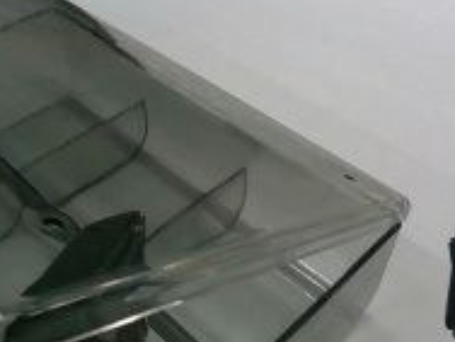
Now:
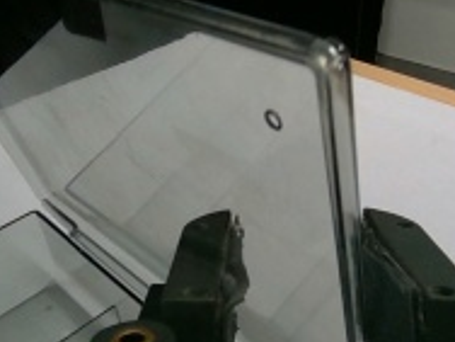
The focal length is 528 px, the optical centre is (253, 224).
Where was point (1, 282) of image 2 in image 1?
[18, 84]
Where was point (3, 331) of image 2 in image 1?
[21, 136]
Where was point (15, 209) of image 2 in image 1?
hidden
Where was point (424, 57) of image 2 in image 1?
out of view
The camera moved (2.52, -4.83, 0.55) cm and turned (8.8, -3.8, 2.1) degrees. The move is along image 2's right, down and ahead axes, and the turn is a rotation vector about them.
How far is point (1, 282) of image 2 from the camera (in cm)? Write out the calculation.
Same point in image 1: (18, 84)
Lens distortion: small
Without the rotation = (18, 84) rotated by (-8.8, 3.8, -2.1) degrees = (61, 178)
Disparity in y = 178 − 282 = -104 px
Pixels from centre = 178 − 224 = -46 px
Depth = (focal length × move down − pixels from centre × move ahead) ÷ disparity = (528 × (-4.83) − (-46) × 0.55) ÷ (-104) = (-2550.24 − (-25.3)) ÷ (-104) = -2524.94 ÷ (-104) = 24.3 cm
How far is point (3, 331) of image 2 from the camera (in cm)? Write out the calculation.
Same point in image 1: (21, 136)
Lens distortion: small
Without the rotation = (21, 136) rotated by (-8.8, 3.8, -2.1) degrees = (63, 227)
Disparity in y = 227 − 331 = -104 px
Pixels from centre = 227 − 224 = 3 px
Depth = (focal length × move down − pixels from centre × move ahead) ÷ disparity = (528 × (-4.83) − 3 × 0.55) ÷ (-104) = (-2550.24 − 1.65) ÷ (-104) = -2551.89 ÷ (-104) = 24.5 cm
